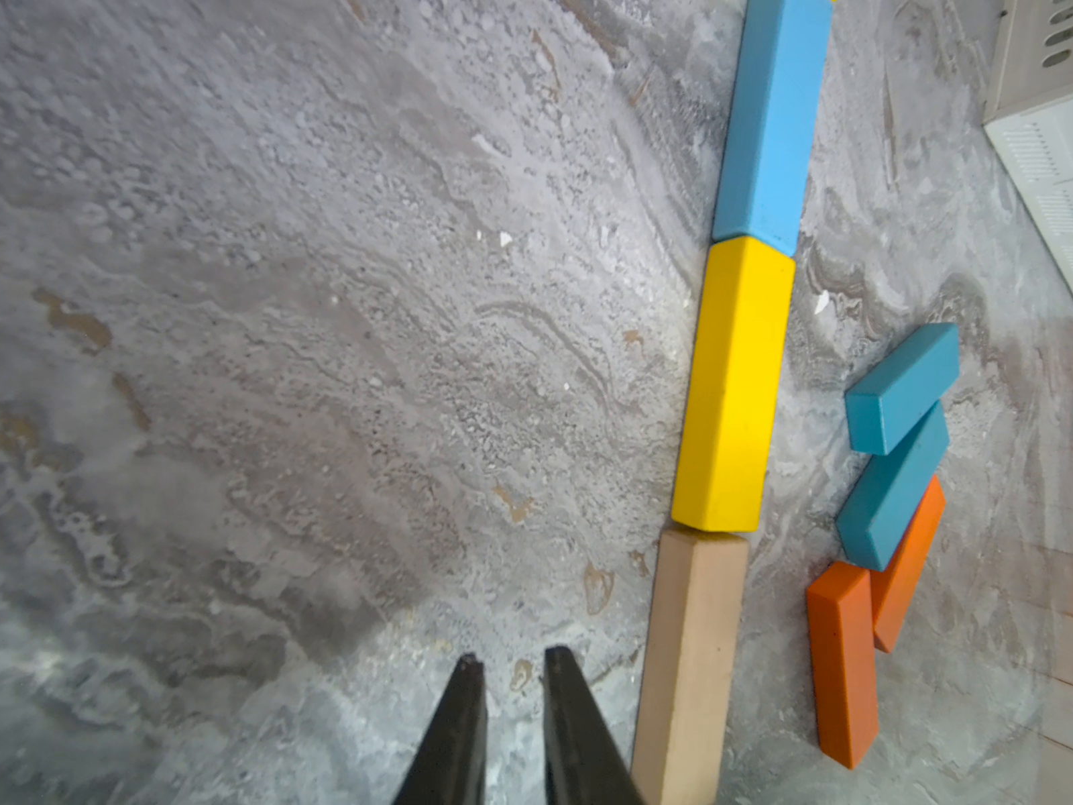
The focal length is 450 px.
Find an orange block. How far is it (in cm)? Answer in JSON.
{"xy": [841, 591], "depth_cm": 20.1}
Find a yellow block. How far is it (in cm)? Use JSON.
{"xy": [748, 270], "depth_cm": 14.4}
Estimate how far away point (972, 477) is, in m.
0.307
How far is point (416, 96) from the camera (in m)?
0.103
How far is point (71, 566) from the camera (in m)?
0.079
